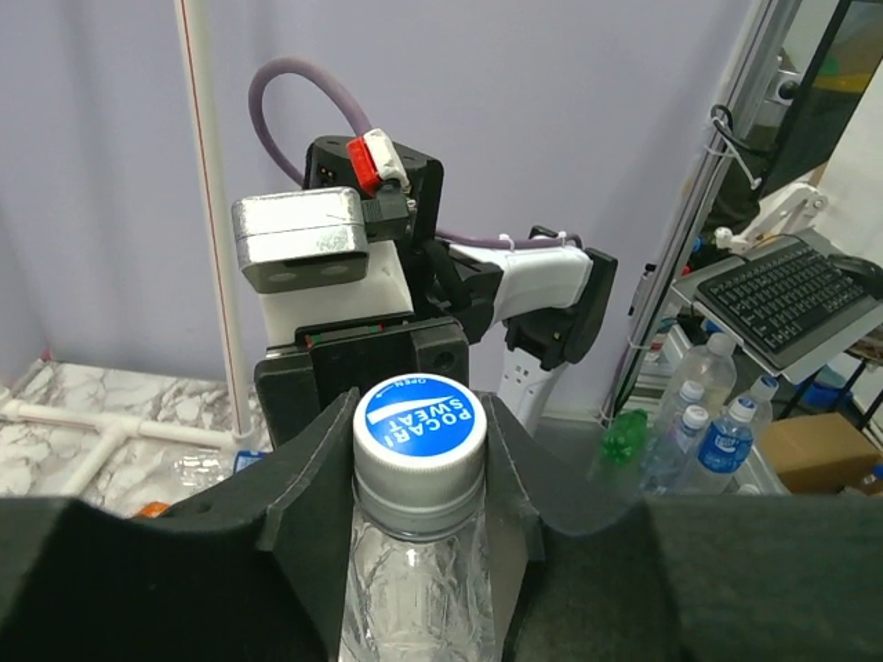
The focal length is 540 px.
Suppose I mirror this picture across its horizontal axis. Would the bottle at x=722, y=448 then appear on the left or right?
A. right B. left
A.

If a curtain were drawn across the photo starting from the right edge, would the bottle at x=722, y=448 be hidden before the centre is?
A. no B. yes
B.

